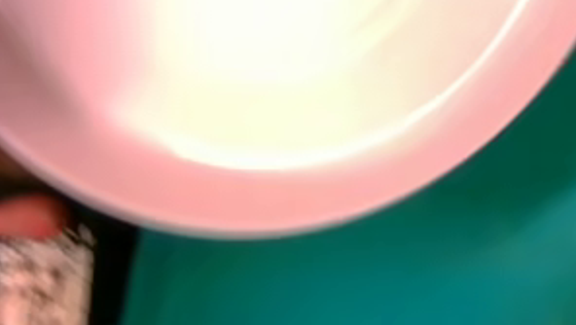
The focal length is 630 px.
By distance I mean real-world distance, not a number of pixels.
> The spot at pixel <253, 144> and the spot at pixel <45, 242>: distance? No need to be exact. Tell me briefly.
About 0.29 m apart.
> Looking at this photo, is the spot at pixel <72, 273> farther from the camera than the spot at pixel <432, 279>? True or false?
True.
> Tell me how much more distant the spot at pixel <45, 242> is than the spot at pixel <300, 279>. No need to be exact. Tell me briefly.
About 0.11 m further away.
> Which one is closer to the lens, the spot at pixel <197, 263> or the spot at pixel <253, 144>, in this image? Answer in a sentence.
The spot at pixel <253, 144> is nearer the lens.
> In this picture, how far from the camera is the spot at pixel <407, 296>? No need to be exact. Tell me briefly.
Close to 0.28 m.
